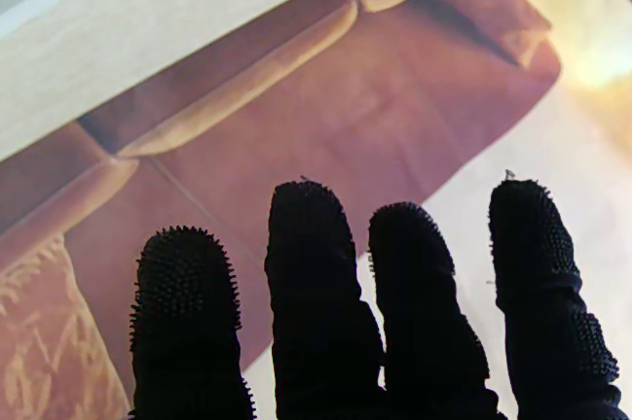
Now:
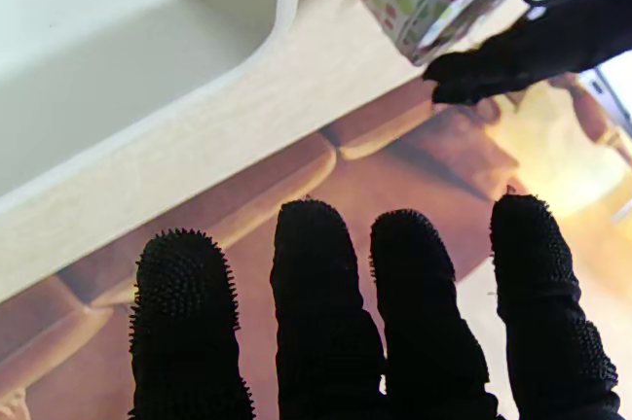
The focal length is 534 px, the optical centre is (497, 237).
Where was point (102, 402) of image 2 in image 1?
[138, 250]
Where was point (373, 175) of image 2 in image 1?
[397, 31]
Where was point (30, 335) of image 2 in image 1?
[61, 183]
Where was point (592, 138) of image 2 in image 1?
out of view
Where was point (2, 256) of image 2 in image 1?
[20, 95]
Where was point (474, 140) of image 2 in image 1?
out of view
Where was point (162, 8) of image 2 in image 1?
out of view
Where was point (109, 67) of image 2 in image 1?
out of view
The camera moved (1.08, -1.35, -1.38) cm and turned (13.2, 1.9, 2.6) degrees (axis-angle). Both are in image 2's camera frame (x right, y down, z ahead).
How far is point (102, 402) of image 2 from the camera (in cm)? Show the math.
In image 1: (138, 250)
Lens distortion: small
Without the rotation = (138, 250) rotated by (-13.2, -1.9, -2.6) degrees = (101, 396)
Disparity in y = 396 - 402 = -6 px, too small to triangulate
Depth ≈ 63.1 cm
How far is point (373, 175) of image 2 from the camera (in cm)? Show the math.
In image 1: (397, 31)
Lens distortion: small
Without the rotation = (397, 31) rotated by (-13.2, -1.9, -2.6) degrees = (379, 167)
Disparity in y = 167 - 175 = -8 px, too small to triangulate
Depth ≈ 88.2 cm
